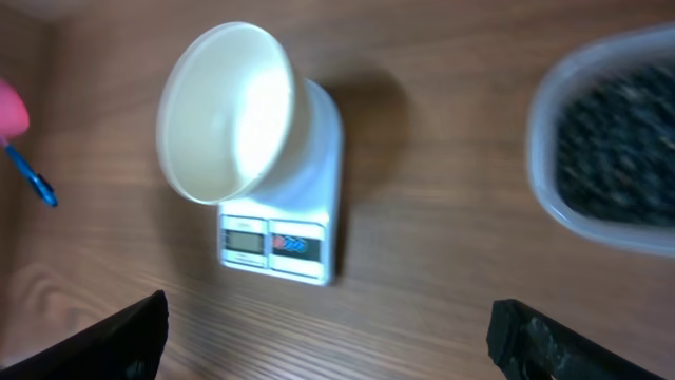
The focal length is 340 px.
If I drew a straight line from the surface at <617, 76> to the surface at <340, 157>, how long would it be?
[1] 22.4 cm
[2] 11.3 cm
1
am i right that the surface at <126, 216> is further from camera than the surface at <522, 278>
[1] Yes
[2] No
1
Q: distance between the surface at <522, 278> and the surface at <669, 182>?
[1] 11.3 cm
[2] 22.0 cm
1
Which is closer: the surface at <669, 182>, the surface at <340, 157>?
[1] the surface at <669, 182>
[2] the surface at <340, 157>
1
